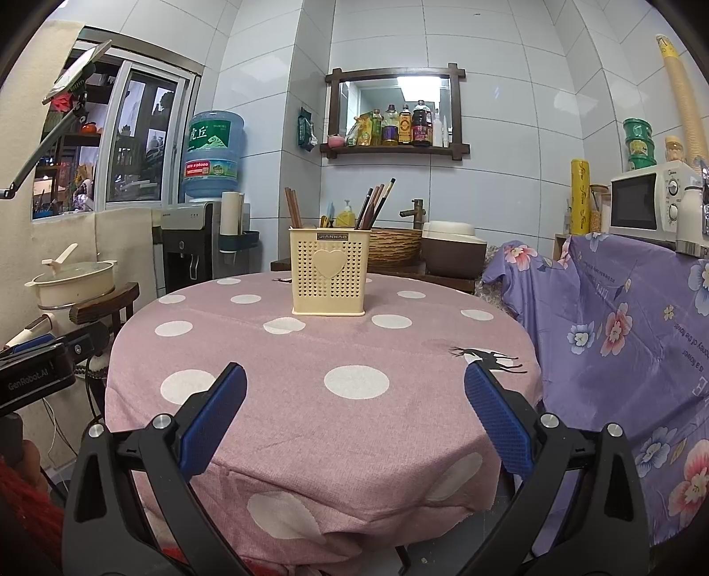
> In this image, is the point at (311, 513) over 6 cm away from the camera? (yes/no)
Yes
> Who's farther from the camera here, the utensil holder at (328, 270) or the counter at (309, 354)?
The utensil holder
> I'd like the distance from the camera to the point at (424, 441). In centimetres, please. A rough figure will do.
About 20 cm
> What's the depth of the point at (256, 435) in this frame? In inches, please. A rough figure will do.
About 8 in
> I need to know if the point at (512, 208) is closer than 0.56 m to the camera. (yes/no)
No
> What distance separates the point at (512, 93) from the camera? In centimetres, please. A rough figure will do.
About 100 cm
